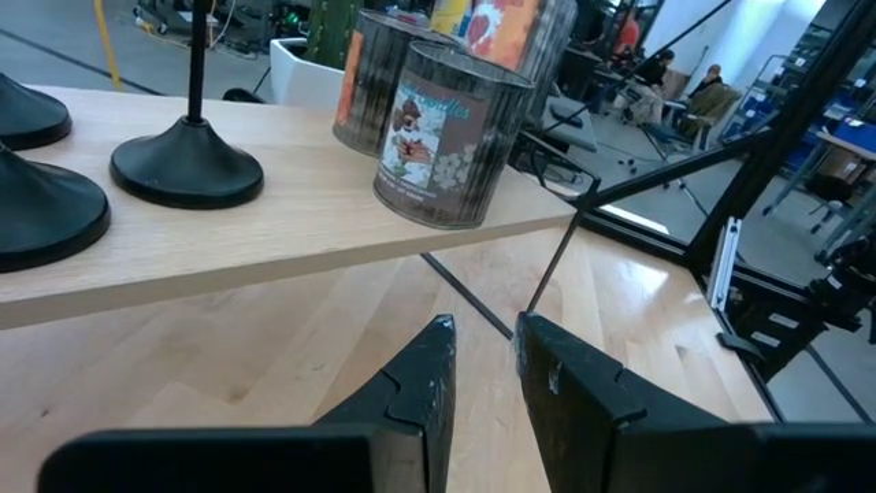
Input: How should I move — left/right, up/down — so the gripper aims at the black candle stick holder @ 178,169, in centimetres?
Output: left by 13.5 cm and up by 2.1 cm
Input: how far forward must the claw go to be level with the black candle stick holder @ 178,169
In centimetres, please.
Output: 11.1 cm
